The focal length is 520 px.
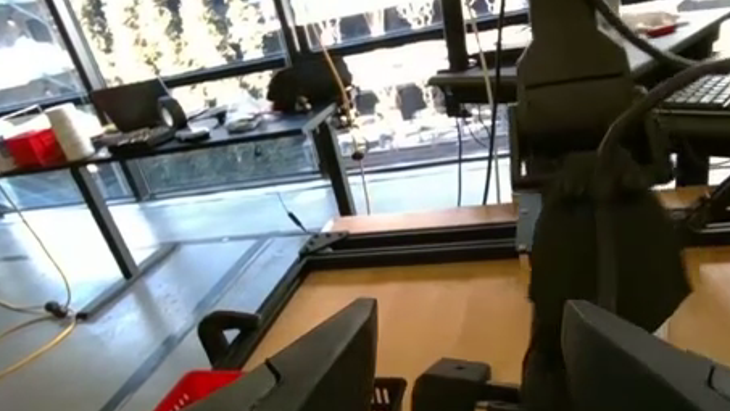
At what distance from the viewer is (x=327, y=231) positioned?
32.82 inches

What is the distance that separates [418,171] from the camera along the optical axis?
10.584 feet

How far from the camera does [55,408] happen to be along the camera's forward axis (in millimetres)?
2030

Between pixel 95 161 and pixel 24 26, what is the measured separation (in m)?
2.12

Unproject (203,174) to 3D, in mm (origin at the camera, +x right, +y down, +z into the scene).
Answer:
(-1095, -205, 3736)

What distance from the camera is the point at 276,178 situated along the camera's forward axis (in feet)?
11.86

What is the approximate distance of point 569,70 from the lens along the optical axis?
11.48 inches

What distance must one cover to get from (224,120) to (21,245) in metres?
2.41

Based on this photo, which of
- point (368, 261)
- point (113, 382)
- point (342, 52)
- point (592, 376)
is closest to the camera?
point (592, 376)

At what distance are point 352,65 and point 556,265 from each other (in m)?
3.18

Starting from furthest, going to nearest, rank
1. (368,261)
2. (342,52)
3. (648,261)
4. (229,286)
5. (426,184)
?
(342,52)
(426,184)
(229,286)
(368,261)
(648,261)

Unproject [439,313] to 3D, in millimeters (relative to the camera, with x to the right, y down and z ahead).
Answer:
(87, 126, 598)

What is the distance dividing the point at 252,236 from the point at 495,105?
2.25 meters

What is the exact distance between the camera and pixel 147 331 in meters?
2.39

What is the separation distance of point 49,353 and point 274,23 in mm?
2165

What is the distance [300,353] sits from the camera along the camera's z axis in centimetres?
7.8

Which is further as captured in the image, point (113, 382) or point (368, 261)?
point (113, 382)

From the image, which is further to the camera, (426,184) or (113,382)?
(426,184)

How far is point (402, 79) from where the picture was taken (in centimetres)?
320.4

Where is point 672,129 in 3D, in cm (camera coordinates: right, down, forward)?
(48.8, -12.1, 78.3)

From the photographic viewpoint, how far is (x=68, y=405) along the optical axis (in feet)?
6.63

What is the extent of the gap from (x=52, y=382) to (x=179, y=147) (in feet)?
3.65

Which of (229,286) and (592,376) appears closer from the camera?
(592,376)
